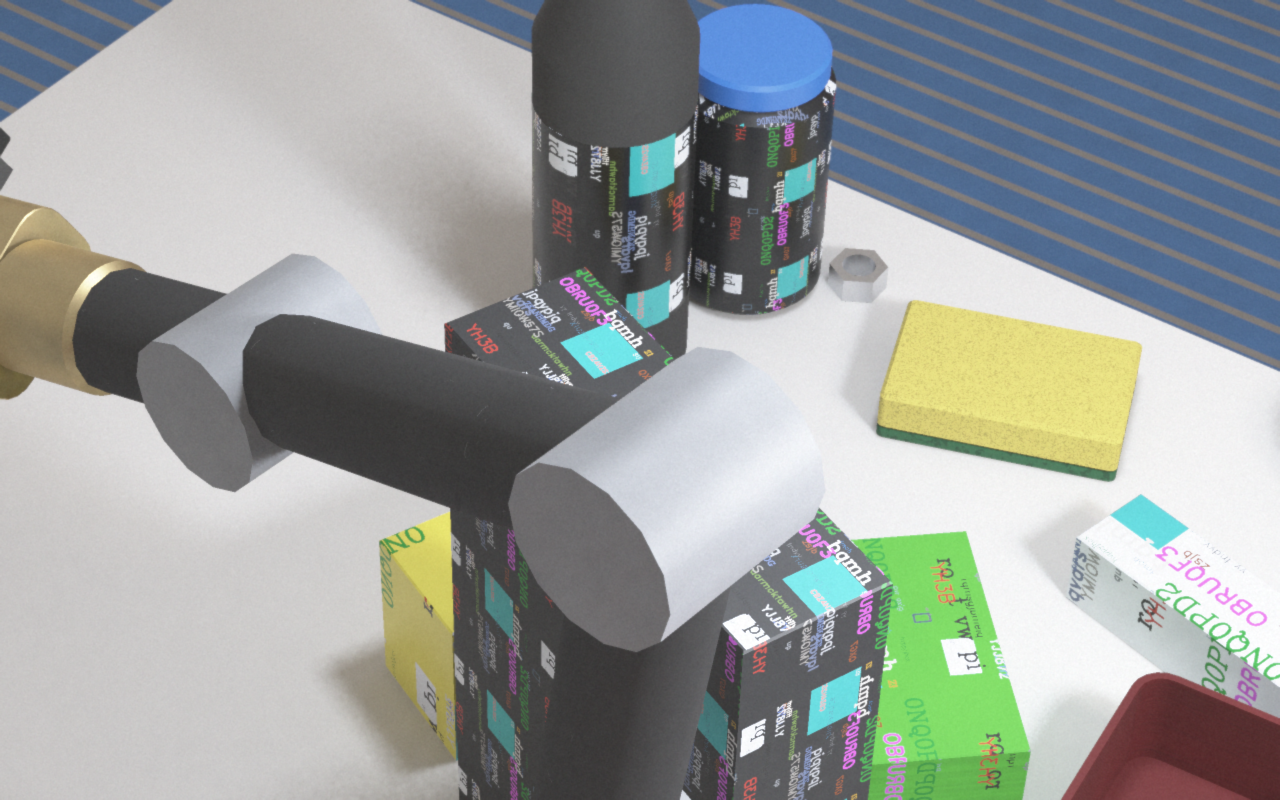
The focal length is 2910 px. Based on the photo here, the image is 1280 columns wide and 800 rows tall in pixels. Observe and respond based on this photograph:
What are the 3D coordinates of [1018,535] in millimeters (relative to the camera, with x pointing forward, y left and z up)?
(1340, -174, -62)

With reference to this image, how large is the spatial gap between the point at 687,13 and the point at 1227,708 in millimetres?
384

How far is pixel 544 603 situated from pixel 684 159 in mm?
338

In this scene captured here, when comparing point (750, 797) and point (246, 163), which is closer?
point (750, 797)

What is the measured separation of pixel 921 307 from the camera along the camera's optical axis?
4.644 ft

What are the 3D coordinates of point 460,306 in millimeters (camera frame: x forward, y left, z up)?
(1450, 89, 47)

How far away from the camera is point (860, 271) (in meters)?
1.473

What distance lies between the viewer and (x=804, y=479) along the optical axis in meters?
0.796

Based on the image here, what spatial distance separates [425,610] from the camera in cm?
119.8

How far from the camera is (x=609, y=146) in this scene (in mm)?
1303

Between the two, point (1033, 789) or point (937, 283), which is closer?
point (1033, 789)

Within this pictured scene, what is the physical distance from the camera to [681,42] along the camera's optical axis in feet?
4.225

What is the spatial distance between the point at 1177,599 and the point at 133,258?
1.825ft

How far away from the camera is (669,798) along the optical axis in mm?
883

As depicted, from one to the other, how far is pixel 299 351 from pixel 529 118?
2.067ft

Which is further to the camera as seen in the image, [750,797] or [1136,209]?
[1136,209]

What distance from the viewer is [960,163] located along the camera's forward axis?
261.4 centimetres
